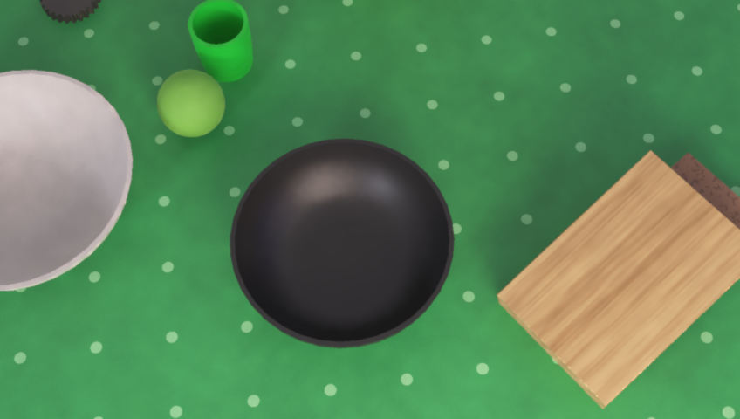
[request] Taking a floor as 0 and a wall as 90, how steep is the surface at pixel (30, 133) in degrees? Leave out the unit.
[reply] 33
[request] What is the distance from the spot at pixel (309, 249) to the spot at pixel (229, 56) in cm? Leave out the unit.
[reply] 15
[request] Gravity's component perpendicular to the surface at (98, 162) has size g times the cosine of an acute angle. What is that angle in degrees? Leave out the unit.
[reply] 36
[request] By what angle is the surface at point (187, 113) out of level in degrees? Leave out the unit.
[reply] 47
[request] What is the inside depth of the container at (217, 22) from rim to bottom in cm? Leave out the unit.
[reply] 4
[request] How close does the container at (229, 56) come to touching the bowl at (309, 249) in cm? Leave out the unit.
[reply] 9
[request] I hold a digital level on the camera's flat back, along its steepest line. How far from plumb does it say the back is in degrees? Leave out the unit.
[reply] 66
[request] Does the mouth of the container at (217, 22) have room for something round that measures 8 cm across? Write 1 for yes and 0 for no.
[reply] 0
